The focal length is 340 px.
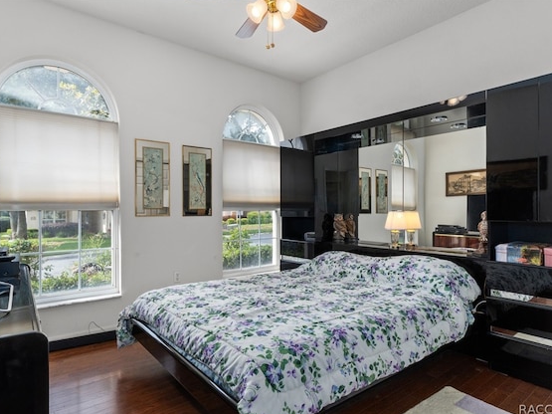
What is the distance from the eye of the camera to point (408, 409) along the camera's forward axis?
7.41ft

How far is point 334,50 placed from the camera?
4.09 meters

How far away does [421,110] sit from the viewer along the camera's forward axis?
3313mm

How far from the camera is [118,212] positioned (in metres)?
3.61

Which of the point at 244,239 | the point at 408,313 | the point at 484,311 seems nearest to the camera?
the point at 408,313

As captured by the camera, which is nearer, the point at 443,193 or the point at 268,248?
the point at 443,193

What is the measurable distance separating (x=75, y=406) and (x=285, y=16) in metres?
3.00

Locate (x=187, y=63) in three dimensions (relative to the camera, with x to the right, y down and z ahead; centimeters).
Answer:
(-104, -169, 404)

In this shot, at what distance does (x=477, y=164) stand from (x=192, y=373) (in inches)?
115

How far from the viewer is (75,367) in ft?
9.44

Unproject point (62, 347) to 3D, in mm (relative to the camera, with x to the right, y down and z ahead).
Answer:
(-2000, 1317, 3235)

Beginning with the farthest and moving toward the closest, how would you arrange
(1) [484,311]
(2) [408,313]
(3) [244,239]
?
(3) [244,239] → (1) [484,311] → (2) [408,313]

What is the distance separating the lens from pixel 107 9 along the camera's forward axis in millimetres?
3281

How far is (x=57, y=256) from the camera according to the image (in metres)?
3.38

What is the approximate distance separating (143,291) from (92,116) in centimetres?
189

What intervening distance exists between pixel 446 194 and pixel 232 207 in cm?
250

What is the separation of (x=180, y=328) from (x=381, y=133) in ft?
9.57

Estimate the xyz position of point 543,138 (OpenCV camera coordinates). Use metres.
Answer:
(2.00, -0.51, 2.55)

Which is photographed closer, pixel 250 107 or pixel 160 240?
pixel 160 240

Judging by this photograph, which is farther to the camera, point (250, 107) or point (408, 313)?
point (250, 107)

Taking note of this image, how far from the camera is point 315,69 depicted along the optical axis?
4654 millimetres

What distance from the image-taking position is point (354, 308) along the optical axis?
236 centimetres

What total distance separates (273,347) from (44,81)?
3.30 m
